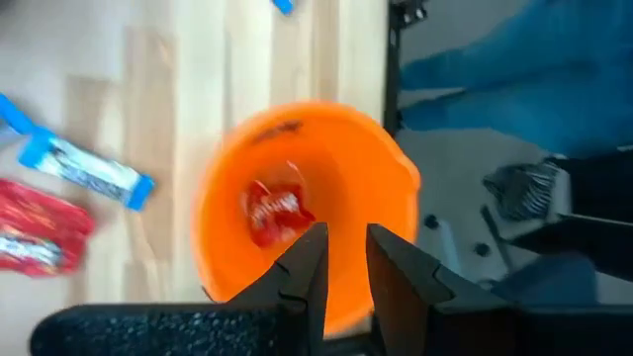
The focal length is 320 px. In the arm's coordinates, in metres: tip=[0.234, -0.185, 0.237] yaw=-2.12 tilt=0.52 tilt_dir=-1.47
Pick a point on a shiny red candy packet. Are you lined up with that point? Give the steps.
Shiny red candy packet: pixel (46, 226)
Spot straight below the gripper: (237, 192)
Error right in the image ≈ -0.154 m
Error up in the image ≈ -0.024 m
Image right, in the arm's axes = (cos(yaw), sin(yaw)) = (cos(-2.12), sin(-2.12)) = (-0.522, -0.853)
Image up, in the arm's axes = (-sin(yaw), cos(yaw)) = (0.853, -0.522)
Move = error right × image right + error up × image up = -0.154 × (-0.522, -0.853) + (-0.024) × (0.853, -0.522) = (0.060, 0.144) m
Goal = tip + move = (0.234, -0.185) + (0.060, 0.144) = (0.294, -0.041) m
Length of the move = √(0.060² + 0.144²) = 0.156 m
Lined up (within 0.02 m)? 0.156 ≥ 0.02, so no
